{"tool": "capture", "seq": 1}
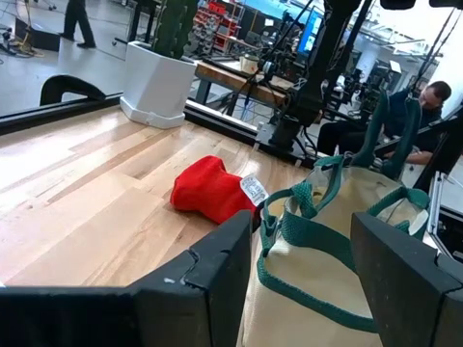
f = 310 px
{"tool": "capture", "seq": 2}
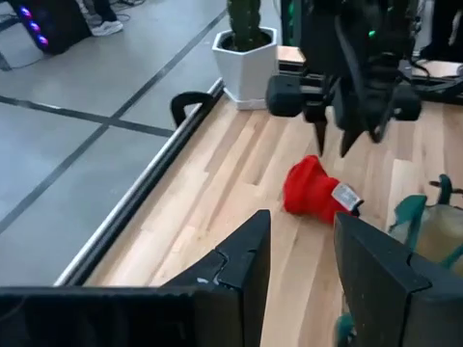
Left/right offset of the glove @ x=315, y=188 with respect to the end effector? 5.2 cm to the right.
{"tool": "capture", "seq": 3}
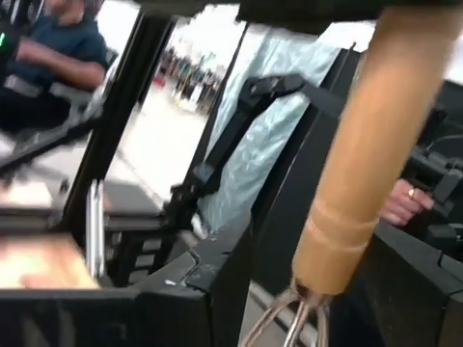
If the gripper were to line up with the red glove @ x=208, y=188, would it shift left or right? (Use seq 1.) Left.
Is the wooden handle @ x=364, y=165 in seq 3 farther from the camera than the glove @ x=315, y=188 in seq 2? No.
